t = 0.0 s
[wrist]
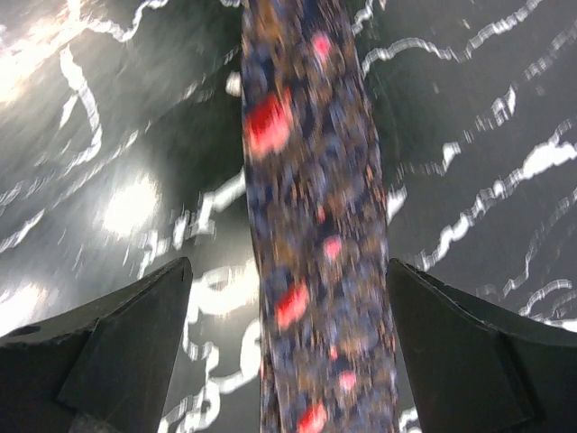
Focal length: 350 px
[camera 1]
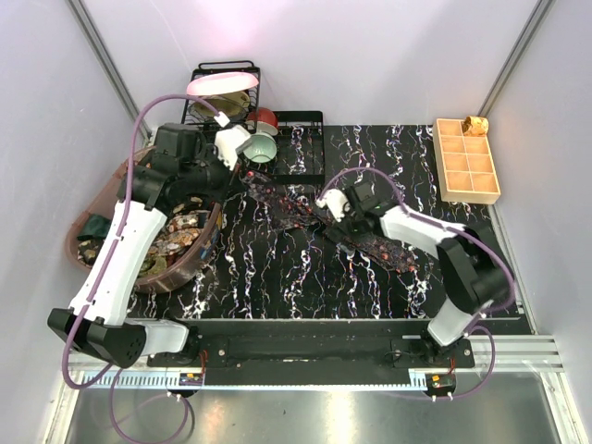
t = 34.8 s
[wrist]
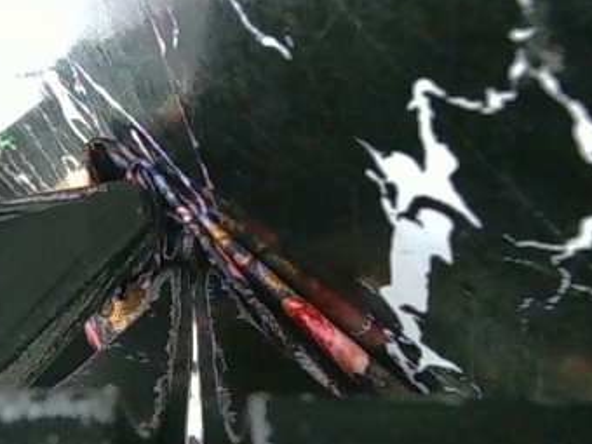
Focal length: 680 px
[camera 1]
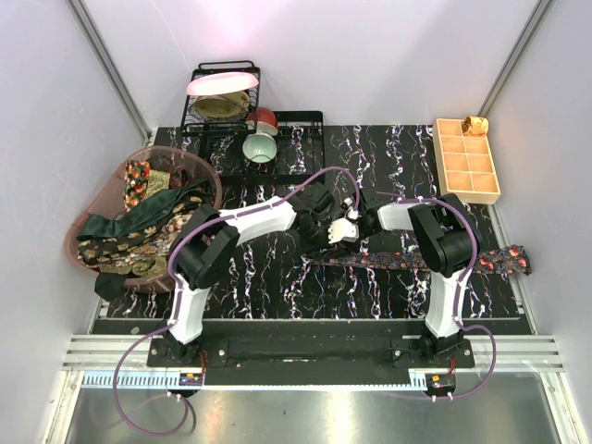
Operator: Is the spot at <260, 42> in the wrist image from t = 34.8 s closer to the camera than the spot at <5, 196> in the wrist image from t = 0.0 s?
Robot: yes
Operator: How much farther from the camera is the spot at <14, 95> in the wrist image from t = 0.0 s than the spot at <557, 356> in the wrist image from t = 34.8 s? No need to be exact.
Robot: 6 cm
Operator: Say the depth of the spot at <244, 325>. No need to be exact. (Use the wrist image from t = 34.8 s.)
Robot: 10 cm
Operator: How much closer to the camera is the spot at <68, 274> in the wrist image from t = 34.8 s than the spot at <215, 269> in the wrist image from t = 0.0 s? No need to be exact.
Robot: 5 cm
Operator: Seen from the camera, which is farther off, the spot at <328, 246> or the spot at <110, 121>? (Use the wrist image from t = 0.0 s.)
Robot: the spot at <328, 246>
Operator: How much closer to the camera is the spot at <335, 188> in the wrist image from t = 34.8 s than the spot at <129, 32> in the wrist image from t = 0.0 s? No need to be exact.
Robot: 5 cm
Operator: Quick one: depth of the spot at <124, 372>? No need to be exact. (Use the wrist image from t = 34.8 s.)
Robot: 8 cm
